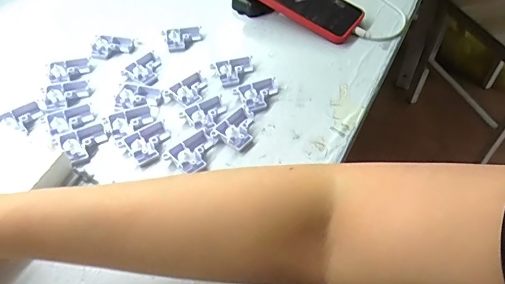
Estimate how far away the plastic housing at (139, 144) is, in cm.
40.0
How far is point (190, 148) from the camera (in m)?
0.386
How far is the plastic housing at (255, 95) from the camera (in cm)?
45.1
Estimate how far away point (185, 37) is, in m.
0.514
